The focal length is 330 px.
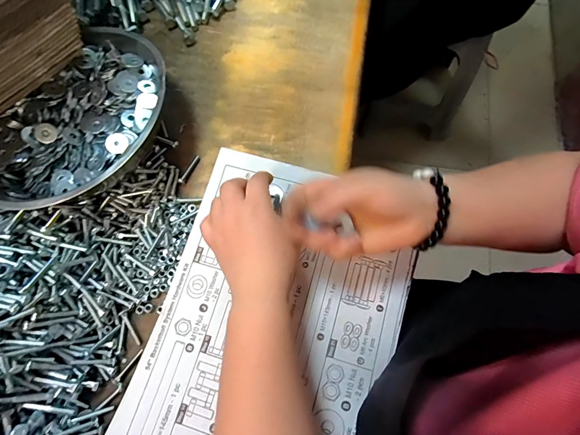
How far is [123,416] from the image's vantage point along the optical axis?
0.321m

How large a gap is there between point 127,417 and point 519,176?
42.7cm

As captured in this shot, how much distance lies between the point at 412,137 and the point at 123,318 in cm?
112.2

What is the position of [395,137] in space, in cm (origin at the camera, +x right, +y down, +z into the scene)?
(38.8, -29.2, 119.8)

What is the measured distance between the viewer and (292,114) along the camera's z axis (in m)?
0.438

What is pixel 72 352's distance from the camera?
0.346 metres

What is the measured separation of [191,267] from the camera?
359 millimetres

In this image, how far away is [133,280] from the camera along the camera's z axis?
37.9cm

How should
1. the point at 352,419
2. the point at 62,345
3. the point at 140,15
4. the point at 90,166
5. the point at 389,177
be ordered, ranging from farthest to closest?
the point at 140,15
the point at 90,166
the point at 62,345
the point at 352,419
the point at 389,177

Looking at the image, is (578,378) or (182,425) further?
(182,425)

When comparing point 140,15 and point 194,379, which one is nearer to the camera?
point 194,379

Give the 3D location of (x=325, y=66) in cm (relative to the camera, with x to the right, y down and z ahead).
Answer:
(5.0, -21.2, 45.7)

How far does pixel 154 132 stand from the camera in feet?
1.387

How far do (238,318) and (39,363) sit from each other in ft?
0.736

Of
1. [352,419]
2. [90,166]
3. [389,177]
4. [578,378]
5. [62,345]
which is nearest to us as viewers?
[578,378]

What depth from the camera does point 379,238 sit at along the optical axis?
266 millimetres

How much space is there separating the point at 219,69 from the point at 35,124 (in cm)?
24.1

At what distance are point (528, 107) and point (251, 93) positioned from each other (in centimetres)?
142.4

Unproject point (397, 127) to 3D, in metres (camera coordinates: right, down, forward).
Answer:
(0.391, -0.327, 1.182)

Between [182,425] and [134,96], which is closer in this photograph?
[182,425]

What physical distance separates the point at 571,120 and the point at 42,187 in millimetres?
1513

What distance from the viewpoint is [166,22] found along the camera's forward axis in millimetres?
488

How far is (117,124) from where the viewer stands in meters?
0.407
